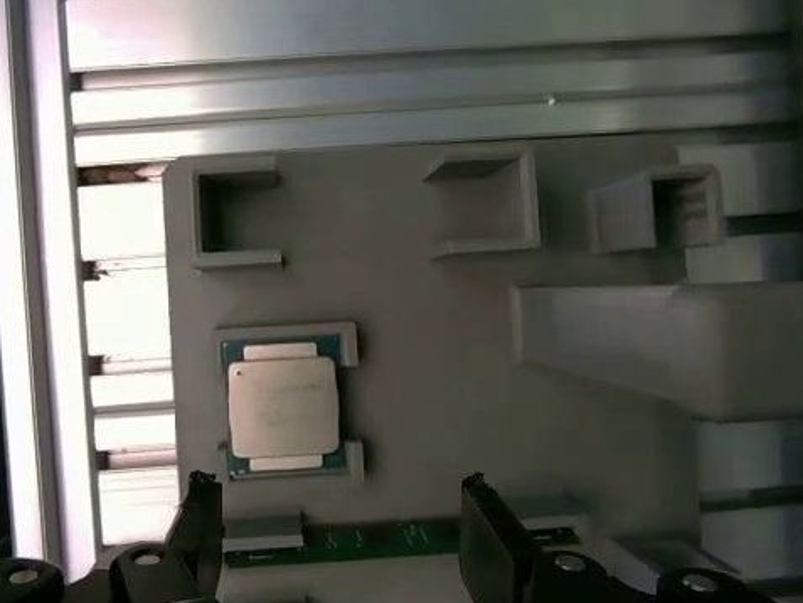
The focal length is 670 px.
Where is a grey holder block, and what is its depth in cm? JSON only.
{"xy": [667, 208], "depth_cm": 26.2}
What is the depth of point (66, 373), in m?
0.28
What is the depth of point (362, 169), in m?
0.28
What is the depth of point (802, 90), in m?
0.28
